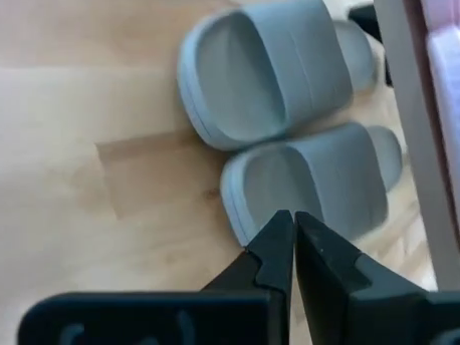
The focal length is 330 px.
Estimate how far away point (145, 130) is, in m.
0.199
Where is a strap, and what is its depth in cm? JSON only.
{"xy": [293, 22], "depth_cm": 24.5}
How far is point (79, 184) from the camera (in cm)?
17.0
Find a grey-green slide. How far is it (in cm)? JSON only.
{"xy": [275, 62], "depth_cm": 23.4}
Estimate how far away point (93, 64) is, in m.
0.183
